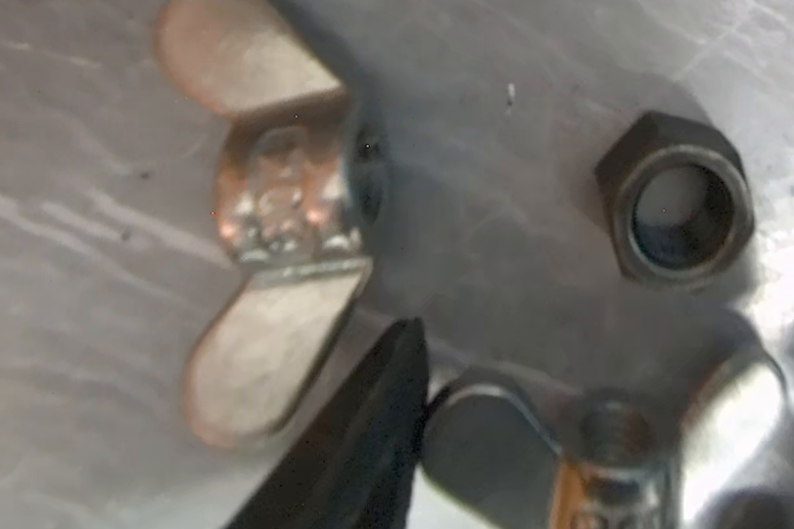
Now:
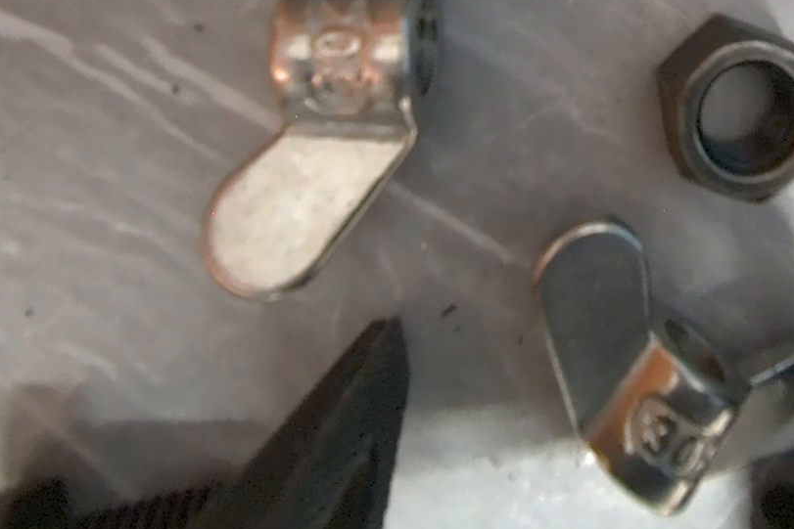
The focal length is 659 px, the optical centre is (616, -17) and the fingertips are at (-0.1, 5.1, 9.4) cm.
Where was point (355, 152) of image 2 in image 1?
[317, 291]
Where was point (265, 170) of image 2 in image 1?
[234, 324]
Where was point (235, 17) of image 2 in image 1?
[180, 161]
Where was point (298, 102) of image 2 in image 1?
[250, 253]
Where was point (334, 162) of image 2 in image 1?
[298, 305]
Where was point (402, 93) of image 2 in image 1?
[351, 226]
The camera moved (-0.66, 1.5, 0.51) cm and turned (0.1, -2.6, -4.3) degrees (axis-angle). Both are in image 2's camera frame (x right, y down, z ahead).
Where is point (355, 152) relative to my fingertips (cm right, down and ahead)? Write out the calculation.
Match in image 1: (317, 291)
Lens distortion: small
With the camera's turn undone = (317, 291) rotated by (-0.1, 2.6, 4.3) degrees = (330, 265)
Shift in y = 265 − 152 = 113 px
Pixels from centre = 265 − (-17) = 282 px
Depth = (focal length × move down − pixels from centre × move ahead) / shift = (659 × 1.5 − 282 × 0.51) / 113 = (988.5 − 143.82) / 113 = 844.68 / 113 = 7.5 cm
Right of the camera = (x − centre x) × depth / focal length = (355 − 616) × 7.5 / 659 = -3.0 cm
Down from the camera = (y − centre y) × depth / focal length = (152 − (-17)) × 7.5 / 659 = 1.9 cm
From the fingertips = (right, down, depth) − fingertips = (-3.0, 1.9, 7.5) − (-0.1, 5.1, 9.4) = (-2.9, -3.2, -1.9) cm
Between the fingers? no
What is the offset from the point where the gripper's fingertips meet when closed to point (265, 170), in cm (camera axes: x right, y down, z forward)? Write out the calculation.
Match in image 1: (234, 324)
Lens distortion: small, but non-square pixels can throw off triangulation
Depth ≈ 8.0 cm
Right of the camera ≈ -4.2 cm
Down from the camera ≈ 2.1 cm
From the fingertips = (right, down, depth) − fingertips = (-4.2, 2.1, 8.0) − (-0.1, 5.1, 9.4) = (-4.1, -3.0, -1.4) cm
Between the fingers? no
